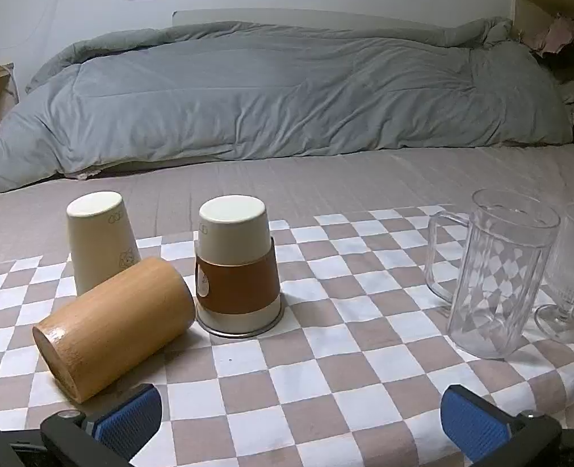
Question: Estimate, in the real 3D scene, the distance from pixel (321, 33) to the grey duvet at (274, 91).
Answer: 0.375 metres

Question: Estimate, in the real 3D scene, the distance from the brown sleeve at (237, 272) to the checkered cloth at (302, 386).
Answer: 0.103 metres

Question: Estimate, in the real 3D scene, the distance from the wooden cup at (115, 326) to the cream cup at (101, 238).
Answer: 0.101 metres

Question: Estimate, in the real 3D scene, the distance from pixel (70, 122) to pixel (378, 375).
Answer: 0.933 metres

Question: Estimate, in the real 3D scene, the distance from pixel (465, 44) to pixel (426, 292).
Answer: 1.416 metres

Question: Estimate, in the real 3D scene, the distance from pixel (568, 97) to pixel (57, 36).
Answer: 1.868 metres

